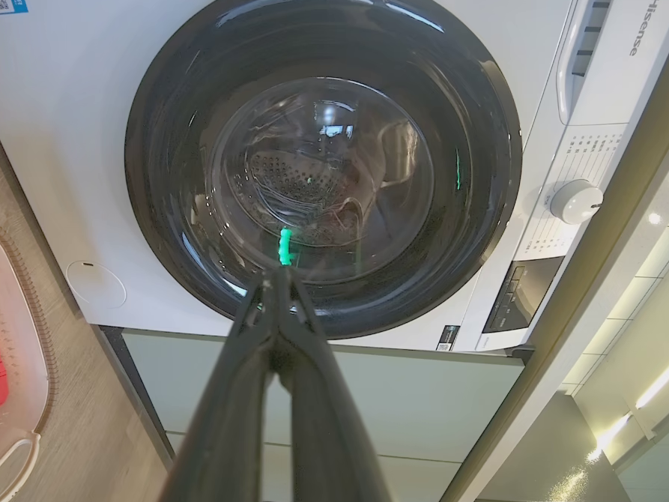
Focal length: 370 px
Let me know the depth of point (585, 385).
Approximately 1413 mm.
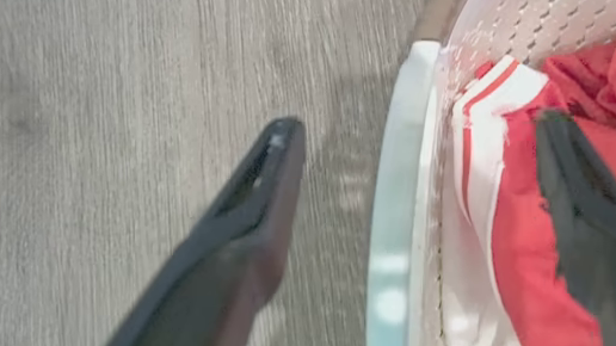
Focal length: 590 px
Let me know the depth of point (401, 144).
Approximately 157 mm.
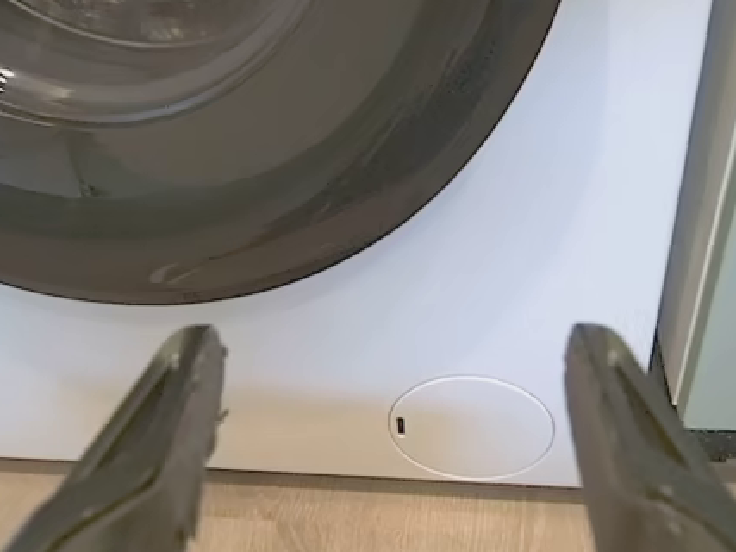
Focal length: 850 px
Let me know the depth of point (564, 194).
Approximately 441 mm.
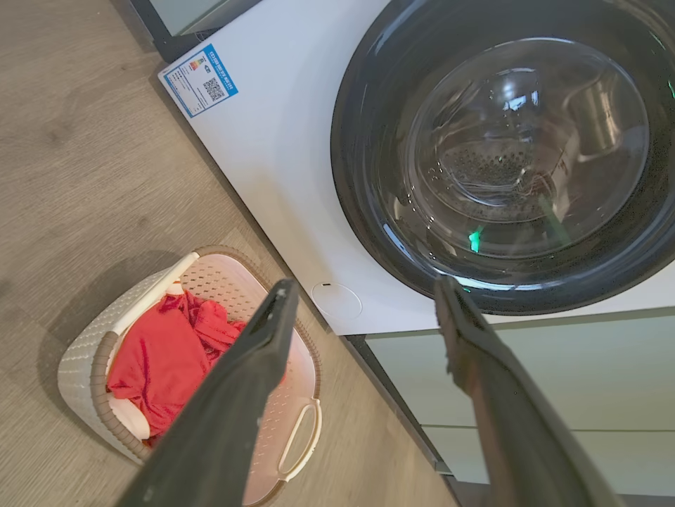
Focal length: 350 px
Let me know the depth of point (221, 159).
Approximately 599 mm.
